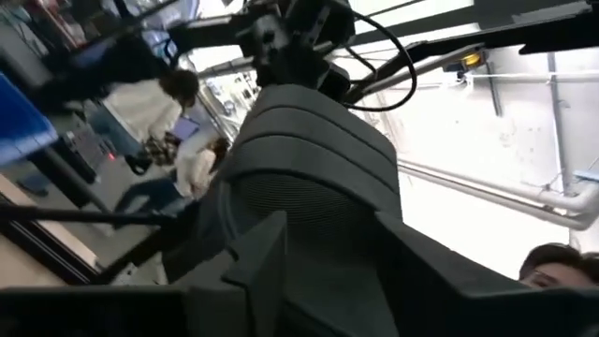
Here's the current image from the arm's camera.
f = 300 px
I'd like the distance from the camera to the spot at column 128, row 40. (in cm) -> 50.0
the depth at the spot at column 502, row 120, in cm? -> 236.8
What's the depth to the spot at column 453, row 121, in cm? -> 270.0
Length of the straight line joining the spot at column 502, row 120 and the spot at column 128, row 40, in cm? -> 264.6
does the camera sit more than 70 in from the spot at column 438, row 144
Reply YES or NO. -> YES
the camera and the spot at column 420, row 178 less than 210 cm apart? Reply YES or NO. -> NO
